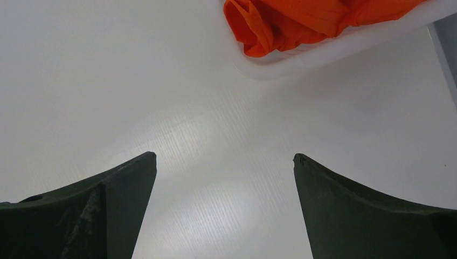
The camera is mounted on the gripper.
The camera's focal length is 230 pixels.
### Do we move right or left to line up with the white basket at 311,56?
Right

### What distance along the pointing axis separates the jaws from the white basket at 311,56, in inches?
Approx. 4.0 in

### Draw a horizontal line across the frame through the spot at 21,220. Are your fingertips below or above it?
Above

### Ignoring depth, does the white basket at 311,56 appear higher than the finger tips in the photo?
Yes

